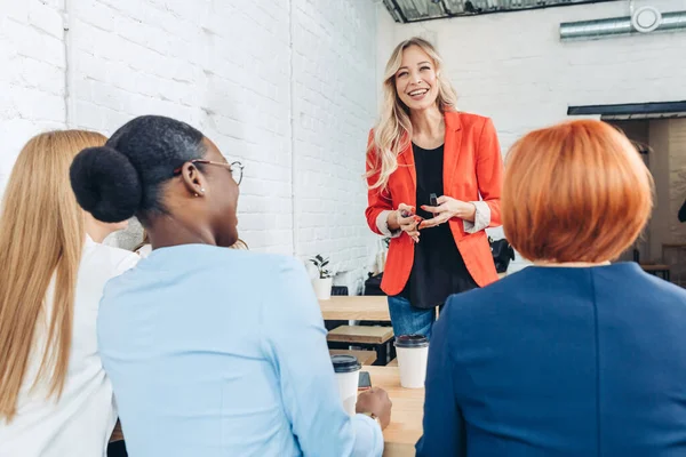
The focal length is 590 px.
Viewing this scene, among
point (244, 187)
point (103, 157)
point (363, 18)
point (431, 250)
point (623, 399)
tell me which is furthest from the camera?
point (363, 18)

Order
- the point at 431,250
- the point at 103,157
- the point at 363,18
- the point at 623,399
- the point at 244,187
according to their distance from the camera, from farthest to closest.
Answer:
the point at 363,18
the point at 244,187
the point at 431,250
the point at 103,157
the point at 623,399

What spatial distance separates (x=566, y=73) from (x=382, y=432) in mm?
5361

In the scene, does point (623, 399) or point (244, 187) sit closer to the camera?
point (623, 399)

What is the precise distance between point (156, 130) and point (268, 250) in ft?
7.91

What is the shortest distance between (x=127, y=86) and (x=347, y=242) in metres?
2.74

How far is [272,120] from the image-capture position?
3480 millimetres

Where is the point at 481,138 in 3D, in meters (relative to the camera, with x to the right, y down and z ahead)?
(0.47, -0.30, 1.98)

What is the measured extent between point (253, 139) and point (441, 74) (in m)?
1.45

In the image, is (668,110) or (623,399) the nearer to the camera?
(623,399)

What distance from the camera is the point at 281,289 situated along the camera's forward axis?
880mm

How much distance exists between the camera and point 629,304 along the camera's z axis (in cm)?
79

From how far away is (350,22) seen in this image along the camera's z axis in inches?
195

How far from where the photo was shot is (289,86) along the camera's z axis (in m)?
3.73

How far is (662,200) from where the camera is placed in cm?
854

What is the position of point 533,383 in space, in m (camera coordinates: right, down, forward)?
(0.25, 0.21, 0.79)

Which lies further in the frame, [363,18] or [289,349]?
[363,18]

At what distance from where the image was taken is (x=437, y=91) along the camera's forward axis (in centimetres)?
206

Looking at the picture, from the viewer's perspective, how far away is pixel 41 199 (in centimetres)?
144

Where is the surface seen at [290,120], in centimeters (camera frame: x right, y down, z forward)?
(-33, -68, 373)

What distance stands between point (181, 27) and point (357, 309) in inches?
63.3

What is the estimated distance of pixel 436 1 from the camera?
5.36 m

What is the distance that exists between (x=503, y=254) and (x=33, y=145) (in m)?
4.16
